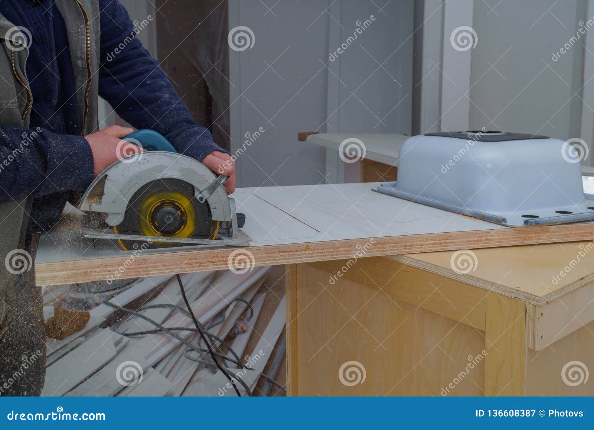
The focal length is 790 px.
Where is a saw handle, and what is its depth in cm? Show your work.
Position in the image: (166, 145)
Edge pixels: (133, 131), (215, 188)
Span in the image = √((215 - 133)² + (188 - 131)²) = 100 px
Physical span ≈ 20.7 cm
Distance = focal length · physical span / span in the image = 790 · 20.7 / 100 = 163.5 cm
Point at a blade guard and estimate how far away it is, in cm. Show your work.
Position in the image: (148, 172)
Edge pixels: (91, 183), (217, 177)
Span in the image = √((217 - 91)² + (183 - 177)²) = 126 px
Physical span ≈ 24.5 cm
Distance = focal length · physical span / span in the image = 790 · 24.5 / 126 = 153.6 cm
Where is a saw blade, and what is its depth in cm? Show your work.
Position in the image: (167, 215)
Edge pixels: (124, 215), (209, 213)
Span in the image = √((209 - 124)² + (215 - 213)²) = 85 px
Physical span ≈ 16.9 cm
Distance = focal length · physical span / span in the image = 790 · 16.9 / 85 = 157.1 cm
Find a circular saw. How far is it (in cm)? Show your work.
Position in the image: (160, 200)
Edge pixels: (89, 187), (245, 216)
Span in the image = √((245 - 89)² + (216 - 187)²) = 159 px
Physical span ≈ 31.2 cm
Distance = focal length · physical span / span in the image = 790 · 31.2 / 159 = 155.0 cm
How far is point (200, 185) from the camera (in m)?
1.56
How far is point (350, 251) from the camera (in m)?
1.63
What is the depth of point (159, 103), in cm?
194.3
